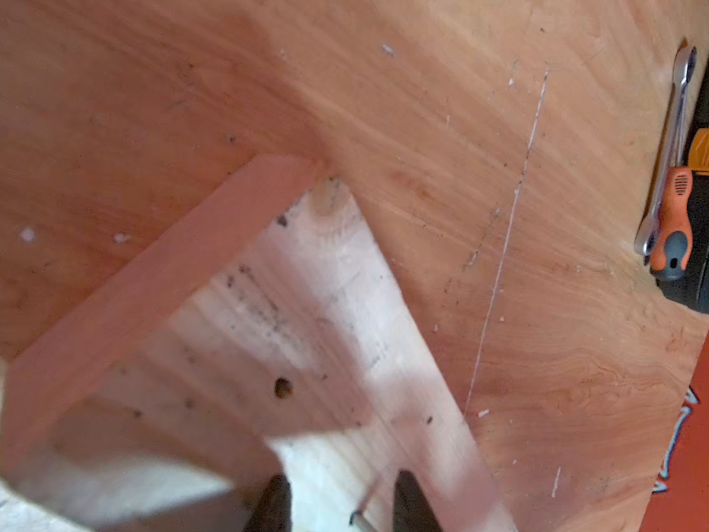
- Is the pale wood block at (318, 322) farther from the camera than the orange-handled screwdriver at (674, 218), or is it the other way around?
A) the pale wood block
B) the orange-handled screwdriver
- B
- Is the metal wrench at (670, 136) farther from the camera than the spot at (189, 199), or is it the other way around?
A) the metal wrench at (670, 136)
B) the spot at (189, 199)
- A
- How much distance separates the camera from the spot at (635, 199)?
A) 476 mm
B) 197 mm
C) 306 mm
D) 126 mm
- C
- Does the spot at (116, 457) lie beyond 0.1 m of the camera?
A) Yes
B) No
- B
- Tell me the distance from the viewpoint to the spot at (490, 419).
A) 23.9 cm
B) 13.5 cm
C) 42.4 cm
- A
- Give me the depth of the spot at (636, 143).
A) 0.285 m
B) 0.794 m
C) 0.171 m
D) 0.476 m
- A
